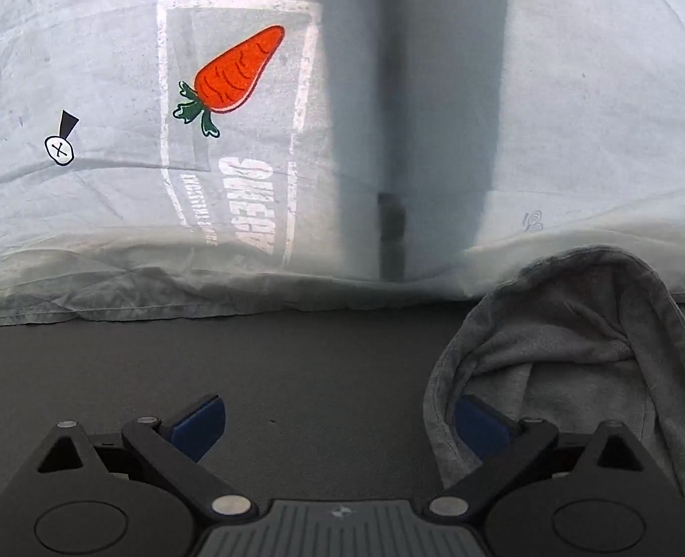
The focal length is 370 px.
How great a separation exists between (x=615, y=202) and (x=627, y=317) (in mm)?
81

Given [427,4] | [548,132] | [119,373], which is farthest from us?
[119,373]

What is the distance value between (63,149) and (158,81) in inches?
3.82

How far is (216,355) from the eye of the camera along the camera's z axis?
0.798ft

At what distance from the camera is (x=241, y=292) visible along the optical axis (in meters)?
0.261

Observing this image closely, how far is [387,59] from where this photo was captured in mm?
147

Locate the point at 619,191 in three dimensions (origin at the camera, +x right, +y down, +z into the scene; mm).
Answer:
(184, -63, 190)

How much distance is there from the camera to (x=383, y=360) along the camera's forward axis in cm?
22.8

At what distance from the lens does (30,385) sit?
0.235 m

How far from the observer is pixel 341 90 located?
161mm

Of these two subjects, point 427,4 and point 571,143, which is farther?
point 571,143

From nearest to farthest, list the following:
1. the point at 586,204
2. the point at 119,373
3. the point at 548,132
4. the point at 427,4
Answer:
the point at 427,4 < the point at 548,132 < the point at 586,204 < the point at 119,373

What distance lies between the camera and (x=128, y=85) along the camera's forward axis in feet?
0.522

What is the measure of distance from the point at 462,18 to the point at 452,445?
19.3 centimetres

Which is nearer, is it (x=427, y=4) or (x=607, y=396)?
(x=427, y=4)

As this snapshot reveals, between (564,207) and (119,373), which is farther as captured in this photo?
(119,373)

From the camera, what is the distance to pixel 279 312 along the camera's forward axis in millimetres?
264

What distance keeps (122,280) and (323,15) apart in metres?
0.261

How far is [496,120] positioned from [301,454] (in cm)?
21.0

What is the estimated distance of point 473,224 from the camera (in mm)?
221

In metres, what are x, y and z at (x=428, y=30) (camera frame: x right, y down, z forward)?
(0.038, -0.112, 0.134)

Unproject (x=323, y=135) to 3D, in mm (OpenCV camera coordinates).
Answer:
(-10, -75, 182)

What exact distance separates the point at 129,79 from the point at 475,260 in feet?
0.811
